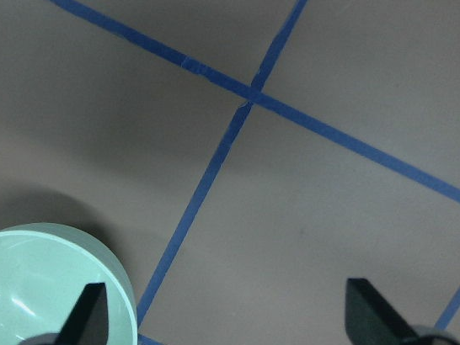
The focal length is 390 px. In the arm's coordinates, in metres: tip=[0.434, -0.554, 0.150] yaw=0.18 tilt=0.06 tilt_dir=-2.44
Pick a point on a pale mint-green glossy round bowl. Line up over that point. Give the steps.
Pale mint-green glossy round bowl: pixel (8, 289)
Going straight down, the gripper lands at: (221, 191)
Offset right in the picture ~ -0.177 m
Offset up in the picture ~ -0.078 m
Picture right, in the arm's axes = (cos(yaw), sin(yaw)) = (cos(0.18), sin(0.18)) = (0.984, 0.179)
Picture up, in the arm's axes = (-sin(yaw), cos(yaw)) = (-0.179, 0.984)
Move = offset right * picture right + offset up * picture up = -0.177 * (0.984, 0.179) + (-0.078) * (-0.179, 0.984) = (-0.160, -0.108) m
Goal = tip + move = (0.434, -0.554) + (-0.160, -0.108) = (0.274, -0.662) m
Distance to move = sqrt((-0.160)**2 + (-0.108)**2) = 0.193 m
Already lined up (within 0.02 m)? 0.193 >= 0.02, so no
